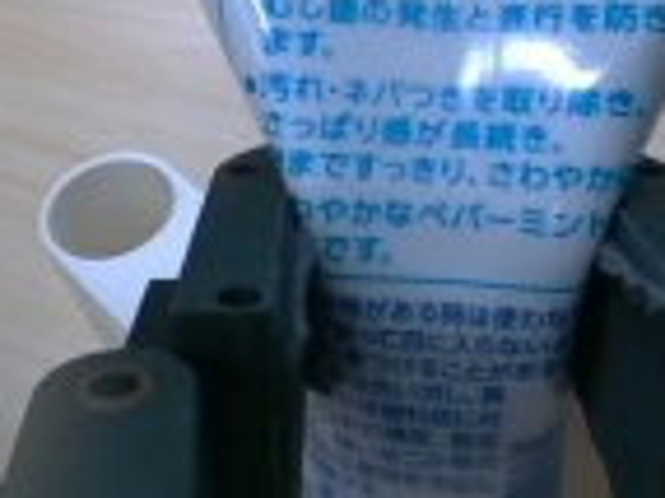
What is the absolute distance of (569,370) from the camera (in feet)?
0.305

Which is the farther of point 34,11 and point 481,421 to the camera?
point 34,11

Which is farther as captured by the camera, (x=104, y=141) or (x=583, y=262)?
(x=104, y=141)

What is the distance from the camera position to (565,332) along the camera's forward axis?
3.58 inches

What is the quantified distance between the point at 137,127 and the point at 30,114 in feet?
0.119

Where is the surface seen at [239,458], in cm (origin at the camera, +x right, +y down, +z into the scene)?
(-0.7, 1.6, 7.9)

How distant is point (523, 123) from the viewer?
0.086 metres

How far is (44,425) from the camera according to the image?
68 millimetres

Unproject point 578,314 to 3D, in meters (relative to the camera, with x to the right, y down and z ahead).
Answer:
(0.022, 0.006, 0.092)

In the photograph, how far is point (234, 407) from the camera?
7.7 centimetres

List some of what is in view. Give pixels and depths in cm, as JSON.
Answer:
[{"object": "tube", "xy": [458, 76], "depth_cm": 8.6}]

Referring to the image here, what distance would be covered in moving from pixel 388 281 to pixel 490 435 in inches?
0.65

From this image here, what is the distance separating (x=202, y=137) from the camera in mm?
299

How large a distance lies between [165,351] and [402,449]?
0.026 m

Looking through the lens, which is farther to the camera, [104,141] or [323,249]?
[104,141]

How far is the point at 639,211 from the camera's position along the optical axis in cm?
9.0

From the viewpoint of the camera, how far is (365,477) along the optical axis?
3.73 inches

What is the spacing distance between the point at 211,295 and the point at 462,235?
2.4 cm
